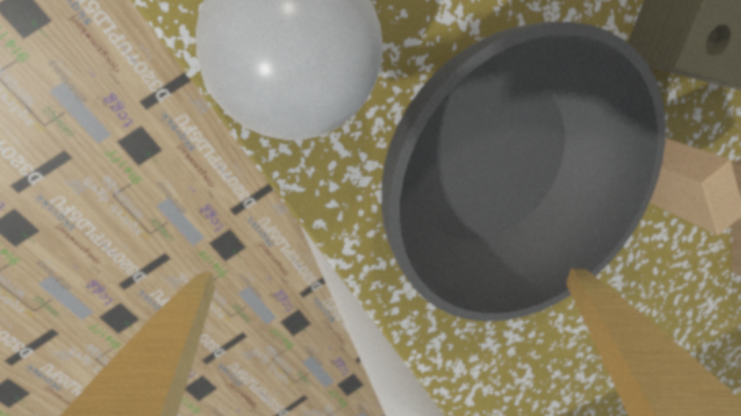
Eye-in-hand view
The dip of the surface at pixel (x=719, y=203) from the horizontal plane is 0 degrees.
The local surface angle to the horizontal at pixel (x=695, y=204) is 90 degrees.
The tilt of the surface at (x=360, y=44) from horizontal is 35 degrees.
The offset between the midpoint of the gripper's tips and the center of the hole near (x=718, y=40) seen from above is 205mm.
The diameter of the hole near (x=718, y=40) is 15mm.
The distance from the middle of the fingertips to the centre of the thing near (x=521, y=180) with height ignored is 98mm.
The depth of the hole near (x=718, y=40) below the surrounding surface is 7mm.
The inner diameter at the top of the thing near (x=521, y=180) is 135mm.
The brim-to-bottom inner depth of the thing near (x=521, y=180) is 39mm.
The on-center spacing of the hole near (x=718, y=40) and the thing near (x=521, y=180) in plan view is 119mm.
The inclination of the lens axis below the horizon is 59 degrees.
